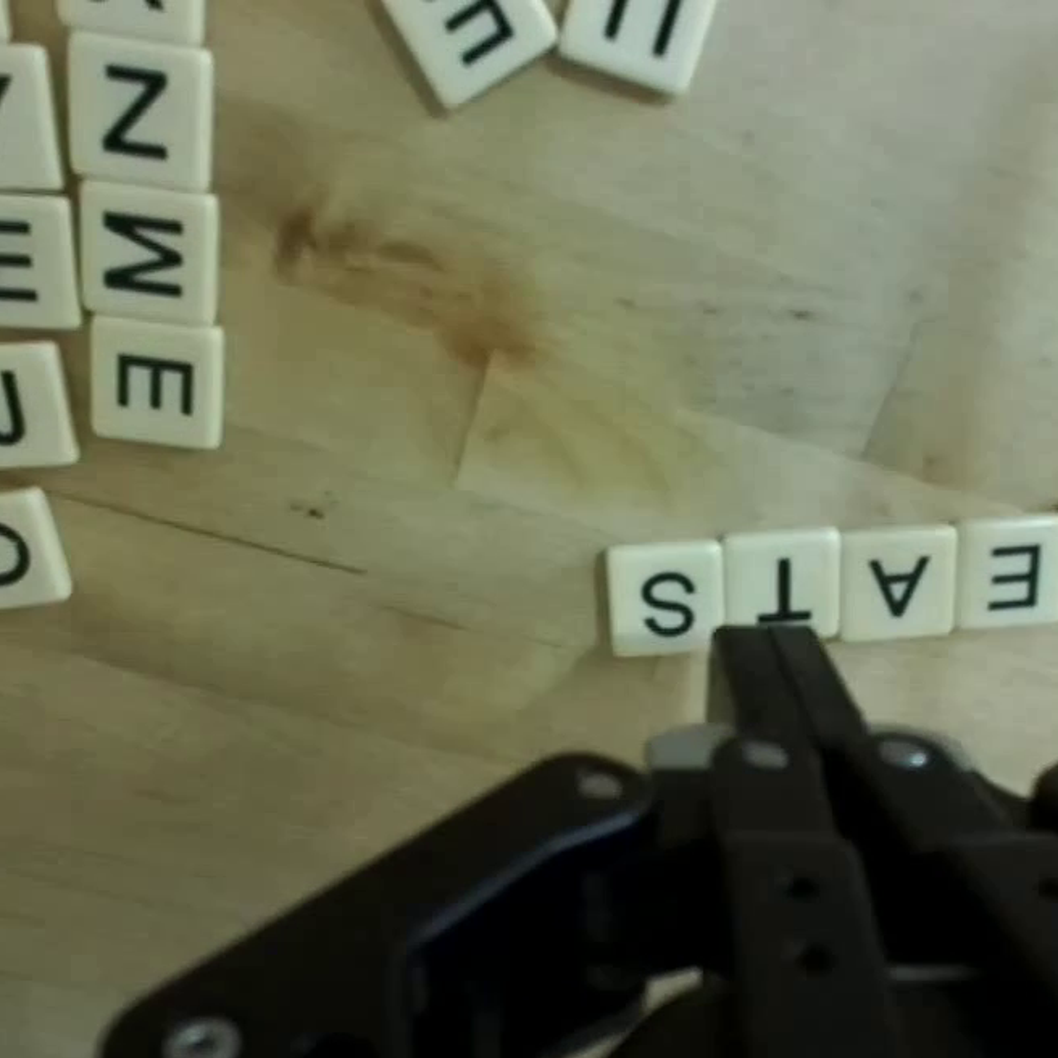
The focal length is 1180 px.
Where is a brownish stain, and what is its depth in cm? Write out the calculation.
Pixel: (387, 276)
Opposite edges: (279, 221), (534, 338)
Size in pixels = √((534 − 279)² + (338 − 221)²) = 281 px
Physical size ≈ 4.0 cm
Distance from the camera = focal length × physical size / size in pixels = 1180 × 4.0 / 281 = 16.8 cm
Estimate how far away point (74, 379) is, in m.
0.176
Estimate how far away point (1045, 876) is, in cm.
9.8
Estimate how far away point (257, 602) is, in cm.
19.2
